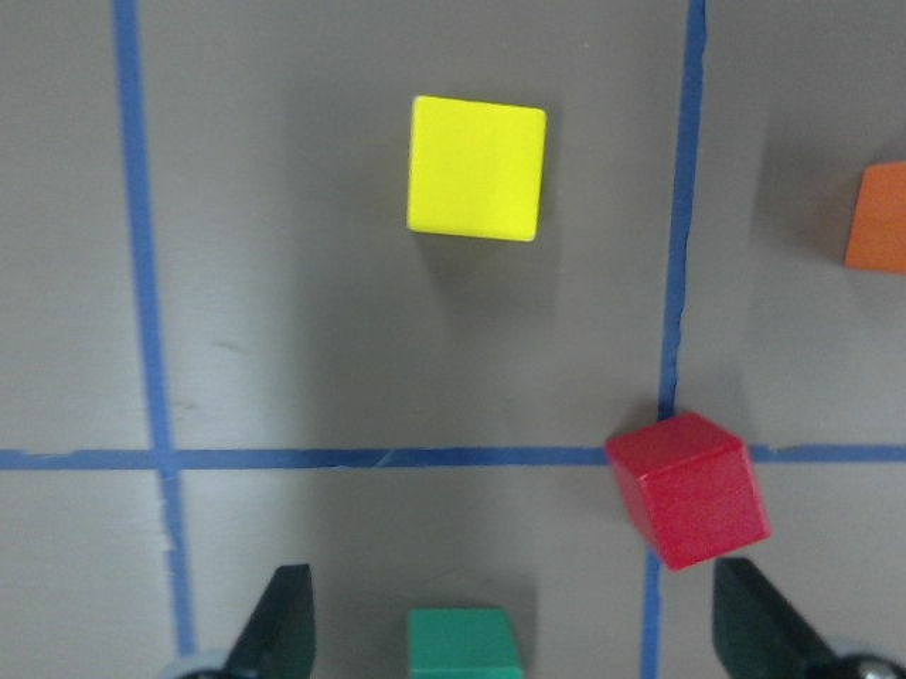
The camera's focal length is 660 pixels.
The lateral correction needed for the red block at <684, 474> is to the right.
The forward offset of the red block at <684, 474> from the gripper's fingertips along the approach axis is 11.8 cm.
